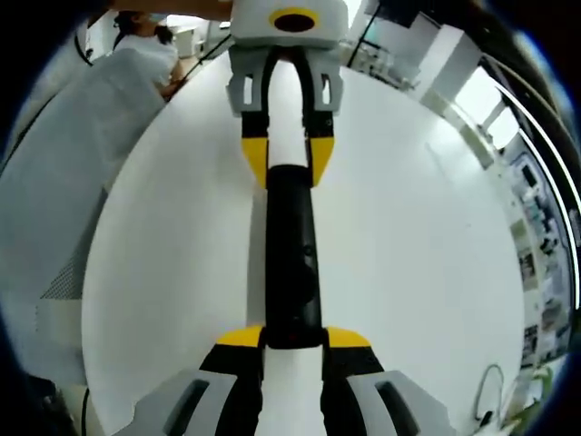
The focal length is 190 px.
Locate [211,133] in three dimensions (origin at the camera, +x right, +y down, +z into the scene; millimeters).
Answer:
(-105, -130, 215)

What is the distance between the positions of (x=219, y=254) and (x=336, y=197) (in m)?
0.139

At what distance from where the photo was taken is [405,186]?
0.259 meters

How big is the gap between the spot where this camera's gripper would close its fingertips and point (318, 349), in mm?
54

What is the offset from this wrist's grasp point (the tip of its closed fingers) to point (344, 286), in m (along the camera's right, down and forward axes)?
(0.040, -0.002, 0.046)

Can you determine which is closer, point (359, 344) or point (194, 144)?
point (359, 344)

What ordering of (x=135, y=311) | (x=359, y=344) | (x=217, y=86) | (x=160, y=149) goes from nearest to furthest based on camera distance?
1. (x=359, y=344)
2. (x=135, y=311)
3. (x=160, y=149)
4. (x=217, y=86)

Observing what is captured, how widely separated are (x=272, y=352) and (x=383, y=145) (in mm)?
349

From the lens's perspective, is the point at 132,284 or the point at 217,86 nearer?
the point at 132,284

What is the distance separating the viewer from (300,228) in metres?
0.139

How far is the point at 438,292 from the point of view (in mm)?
197

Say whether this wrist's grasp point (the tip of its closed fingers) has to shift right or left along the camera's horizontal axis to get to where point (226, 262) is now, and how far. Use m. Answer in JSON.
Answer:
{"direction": "left", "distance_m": 0.067}

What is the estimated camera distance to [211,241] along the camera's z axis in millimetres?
163

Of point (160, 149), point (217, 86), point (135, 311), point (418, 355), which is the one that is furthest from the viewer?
point (217, 86)

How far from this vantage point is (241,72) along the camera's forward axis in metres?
0.113

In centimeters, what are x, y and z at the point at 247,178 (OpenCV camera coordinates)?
(-4.7, -5.7, 19.7)

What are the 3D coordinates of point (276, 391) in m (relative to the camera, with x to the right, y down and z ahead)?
(-0.013, 0.138, 0.123)

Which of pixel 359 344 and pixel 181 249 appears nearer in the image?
pixel 359 344

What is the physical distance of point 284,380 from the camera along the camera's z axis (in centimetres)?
12.9

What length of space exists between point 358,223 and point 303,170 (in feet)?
0.293

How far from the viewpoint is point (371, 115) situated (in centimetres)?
33.9

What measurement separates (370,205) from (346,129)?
15.2 cm

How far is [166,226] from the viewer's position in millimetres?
156

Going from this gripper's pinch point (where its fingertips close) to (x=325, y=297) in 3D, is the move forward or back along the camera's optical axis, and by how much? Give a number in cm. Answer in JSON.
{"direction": "forward", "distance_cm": 3.8}

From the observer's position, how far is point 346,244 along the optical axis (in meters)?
0.191

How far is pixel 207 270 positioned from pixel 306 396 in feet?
0.479

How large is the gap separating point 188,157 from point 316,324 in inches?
8.51
